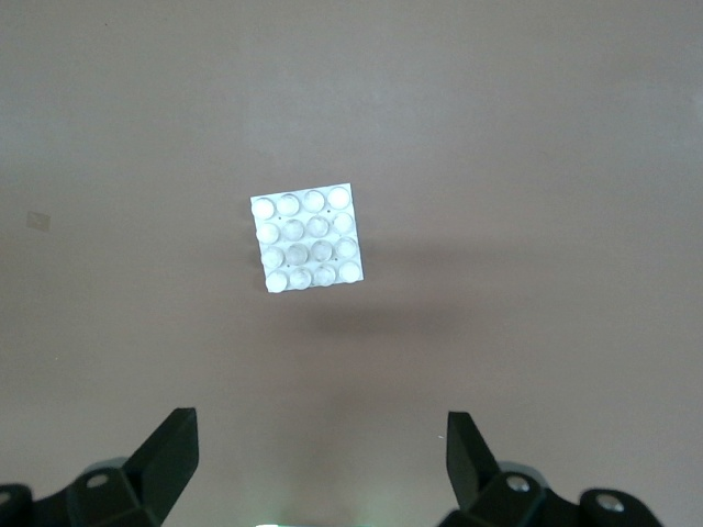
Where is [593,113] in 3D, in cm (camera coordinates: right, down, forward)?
(29.4, -18.6, 51.7)

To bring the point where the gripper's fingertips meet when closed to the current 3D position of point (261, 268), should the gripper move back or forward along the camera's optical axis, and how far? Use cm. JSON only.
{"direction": "forward", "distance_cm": 40.1}

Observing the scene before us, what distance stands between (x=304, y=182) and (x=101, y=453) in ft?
1.649

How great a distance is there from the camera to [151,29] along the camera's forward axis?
502 millimetres

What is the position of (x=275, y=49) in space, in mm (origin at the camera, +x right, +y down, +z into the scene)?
(-95, -258, 506)

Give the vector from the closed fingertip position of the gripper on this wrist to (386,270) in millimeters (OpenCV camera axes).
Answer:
(53, -53, 399)

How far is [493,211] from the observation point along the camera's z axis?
1.785ft

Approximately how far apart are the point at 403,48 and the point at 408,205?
0.187 meters

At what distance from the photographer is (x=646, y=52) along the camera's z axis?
1.647 ft

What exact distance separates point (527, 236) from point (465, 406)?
0.253 m

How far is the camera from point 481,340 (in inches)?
22.88

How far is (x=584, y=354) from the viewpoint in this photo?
1.914 ft

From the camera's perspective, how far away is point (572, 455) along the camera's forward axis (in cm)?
61.7

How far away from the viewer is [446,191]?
0.540 metres

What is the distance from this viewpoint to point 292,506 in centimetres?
64.0

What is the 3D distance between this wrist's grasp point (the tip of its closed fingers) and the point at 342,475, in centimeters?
52.9

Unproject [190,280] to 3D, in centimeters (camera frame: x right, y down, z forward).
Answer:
(-21.9, 2.0, 56.8)

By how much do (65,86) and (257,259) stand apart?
31.5cm

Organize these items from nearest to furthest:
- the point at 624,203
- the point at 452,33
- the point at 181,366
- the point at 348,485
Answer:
the point at 452,33
the point at 624,203
the point at 181,366
the point at 348,485

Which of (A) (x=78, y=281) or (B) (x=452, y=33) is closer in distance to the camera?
(B) (x=452, y=33)

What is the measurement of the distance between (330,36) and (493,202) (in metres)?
0.285

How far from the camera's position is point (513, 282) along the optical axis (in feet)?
1.848

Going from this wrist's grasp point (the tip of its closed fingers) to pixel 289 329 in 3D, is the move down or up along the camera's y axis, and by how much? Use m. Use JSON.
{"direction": "down", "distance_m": 0.029}

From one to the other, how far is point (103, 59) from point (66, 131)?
10.1 centimetres

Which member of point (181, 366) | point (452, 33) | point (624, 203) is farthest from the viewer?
point (181, 366)

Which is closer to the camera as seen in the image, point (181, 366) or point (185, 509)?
point (181, 366)

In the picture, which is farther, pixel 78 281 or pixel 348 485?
pixel 348 485
